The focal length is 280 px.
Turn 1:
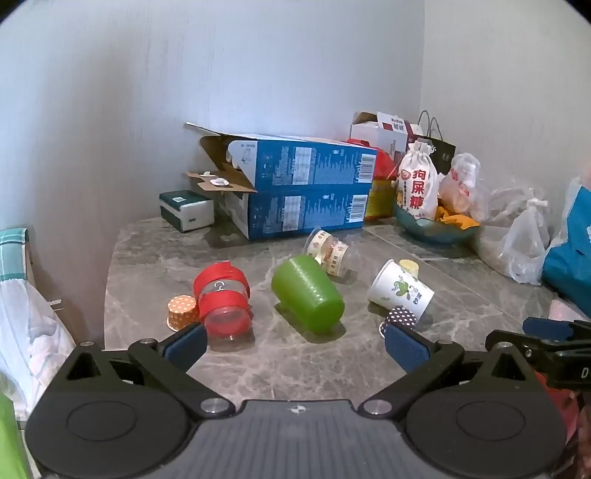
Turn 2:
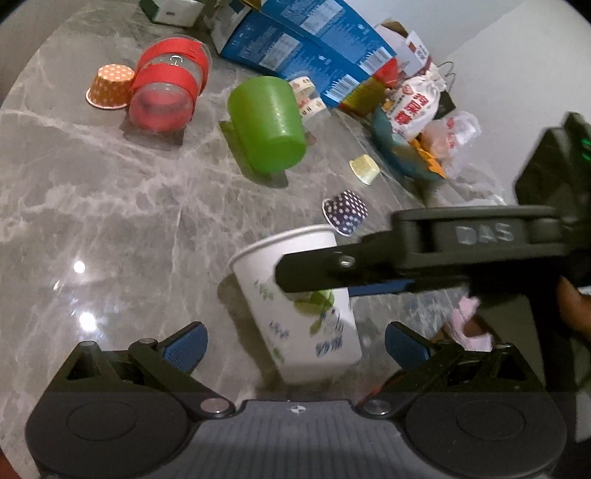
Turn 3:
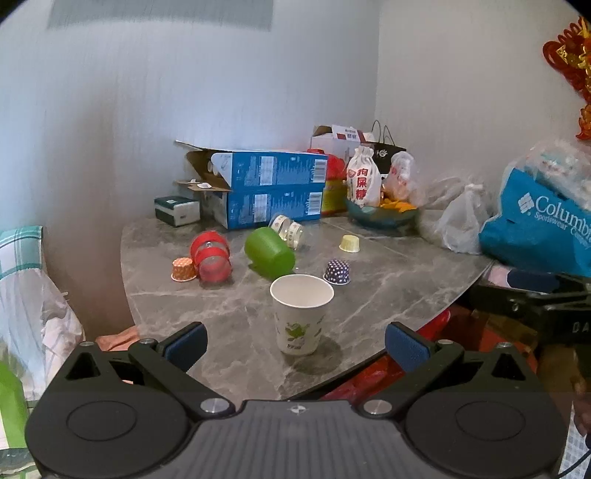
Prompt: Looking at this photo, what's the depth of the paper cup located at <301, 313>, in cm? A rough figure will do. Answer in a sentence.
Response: As far as I can tell, the paper cup located at <301, 313> is 28 cm from the camera.

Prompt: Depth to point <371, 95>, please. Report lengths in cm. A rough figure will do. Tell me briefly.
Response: The photo places point <371, 95> at a depth of 112 cm.

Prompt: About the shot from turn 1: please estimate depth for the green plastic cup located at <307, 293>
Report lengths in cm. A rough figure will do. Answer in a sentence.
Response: Measured from the camera, the green plastic cup located at <307, 293> is 31 cm away.

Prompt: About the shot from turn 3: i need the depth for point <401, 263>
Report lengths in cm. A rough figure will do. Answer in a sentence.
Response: From where the picture was taken, point <401, 263> is about 58 cm away.

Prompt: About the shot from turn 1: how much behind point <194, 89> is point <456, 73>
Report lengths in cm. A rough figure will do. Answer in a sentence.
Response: Relative to the camera, point <456, 73> is deeper than point <194, 89> by 20 cm.

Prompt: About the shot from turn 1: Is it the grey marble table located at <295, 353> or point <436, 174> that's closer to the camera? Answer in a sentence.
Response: Measured from the camera, the closer of the grey marble table located at <295, 353> and point <436, 174> is the grey marble table located at <295, 353>.

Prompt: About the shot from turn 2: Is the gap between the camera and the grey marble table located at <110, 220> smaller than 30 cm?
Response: yep

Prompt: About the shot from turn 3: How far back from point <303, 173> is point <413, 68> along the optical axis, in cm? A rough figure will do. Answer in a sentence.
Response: Point <413, 68> is farther from the camera than point <303, 173> by 17 cm.

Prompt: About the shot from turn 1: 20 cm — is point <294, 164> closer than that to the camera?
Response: nope

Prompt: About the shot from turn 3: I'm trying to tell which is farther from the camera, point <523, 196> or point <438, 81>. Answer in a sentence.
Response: Measured from the camera, the farther of point <523, 196> and point <438, 81> is point <438, 81>.

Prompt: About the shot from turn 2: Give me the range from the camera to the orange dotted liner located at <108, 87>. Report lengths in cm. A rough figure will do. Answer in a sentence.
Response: In camera coordinates, the orange dotted liner located at <108, 87> has a depth of 15 cm.

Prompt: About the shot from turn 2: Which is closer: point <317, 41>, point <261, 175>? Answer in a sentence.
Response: For point <317, 41> versus point <261, 175>, closer to the camera is point <261, 175>.

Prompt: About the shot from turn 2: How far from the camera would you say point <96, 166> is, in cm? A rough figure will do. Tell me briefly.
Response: Point <96, 166> is at a depth of 15 cm.

